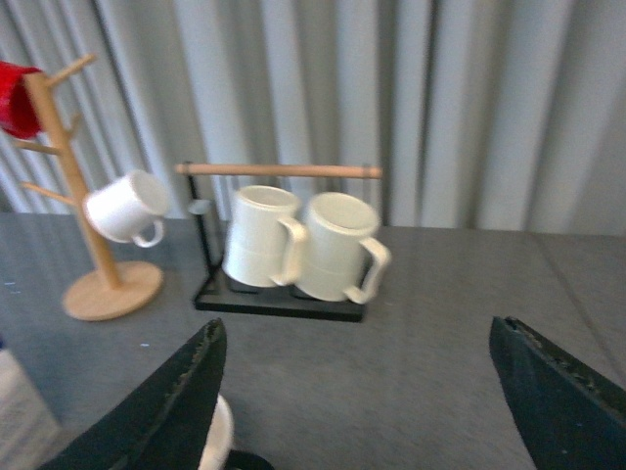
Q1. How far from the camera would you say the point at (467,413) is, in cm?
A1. 36.4 centimeters

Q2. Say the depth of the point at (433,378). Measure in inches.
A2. 15.8 inches

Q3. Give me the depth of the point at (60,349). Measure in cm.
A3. 47.1 centimeters

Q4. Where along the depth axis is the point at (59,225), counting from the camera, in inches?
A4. 29.8 inches

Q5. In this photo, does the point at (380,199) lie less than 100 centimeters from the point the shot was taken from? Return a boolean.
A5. true

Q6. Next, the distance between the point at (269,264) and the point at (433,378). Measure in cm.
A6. 21.1 centimeters

